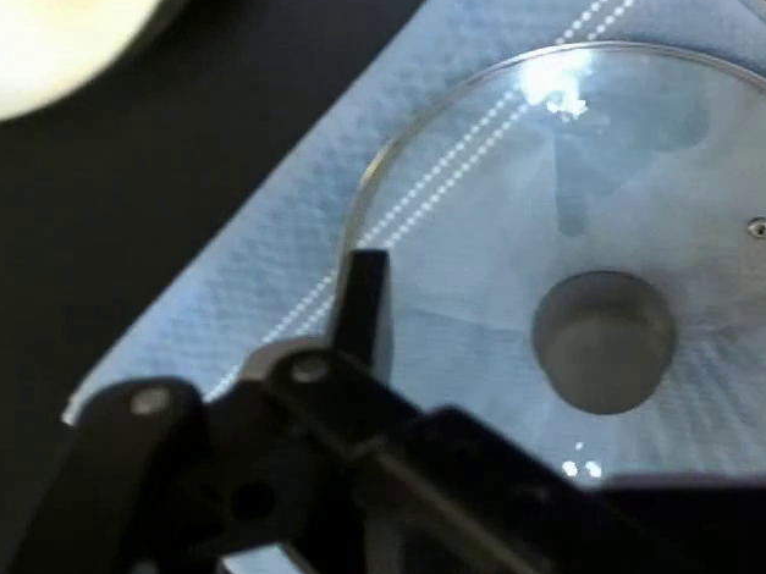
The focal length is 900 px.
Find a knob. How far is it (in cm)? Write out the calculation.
Location: (604, 343)
Edge pixels: (532, 342), (676, 342)
Size in the image = 676 - 532 = 144 px
Physical size ~ 6.8 cm
Depth = focal length * physical size / size in the image = 900 * 6.8 / 144 = 42.5 cm
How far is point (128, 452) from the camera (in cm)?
9.8
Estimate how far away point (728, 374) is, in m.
0.43
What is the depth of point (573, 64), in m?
0.40
